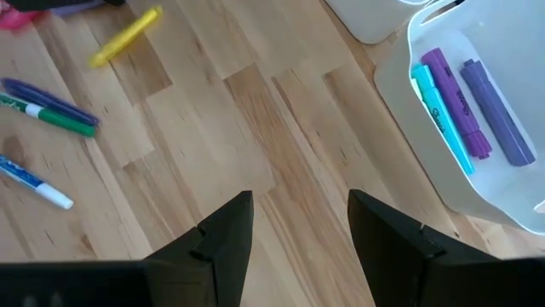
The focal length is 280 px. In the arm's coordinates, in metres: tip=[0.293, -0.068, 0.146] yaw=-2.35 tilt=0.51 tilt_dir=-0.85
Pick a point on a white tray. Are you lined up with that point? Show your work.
White tray: at (511, 182)
Spot straight below the gripper: (279, 199)
Offset right in the picture ≈ 0.234 m
Offset up in the picture ≈ 0.018 m
Picture right, in the arm's axes = (cos(yaw), sin(yaw)) = (cos(-2.35), sin(-2.35)) = (-0.703, -0.711)
Picture up, in the arm's axes = (-sin(yaw), cos(yaw)) = (0.711, -0.703)
Move = offset right × picture right + offset up × picture up = 0.234 × (-0.703, -0.711) + 0.018 × (0.711, -0.703) = (-0.152, -0.179) m
Goal = tip + move = (0.293, -0.068) + (-0.152, -0.179) = (0.141, -0.247) m
Length of the move = √((-0.152)² + (-0.179)²) = 0.235 m
Lined up (within 0.02 m)? 0.235 ≥ 0.02, so no
